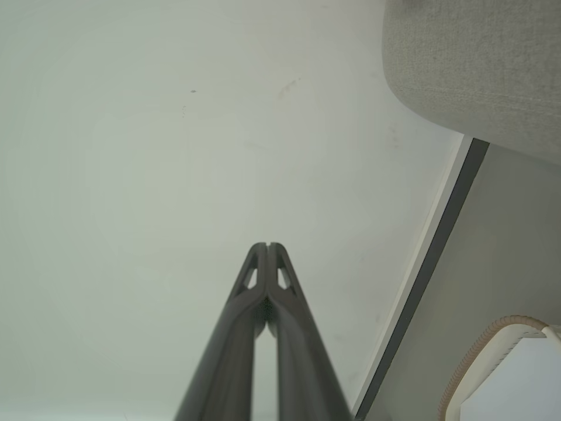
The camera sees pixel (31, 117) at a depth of 0.498 meters.
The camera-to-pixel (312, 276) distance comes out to 0.688 meters.
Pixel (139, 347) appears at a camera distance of 0.739 meters.
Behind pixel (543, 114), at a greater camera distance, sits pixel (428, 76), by 0.104 meters.
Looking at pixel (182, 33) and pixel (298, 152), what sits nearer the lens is pixel (182, 33).
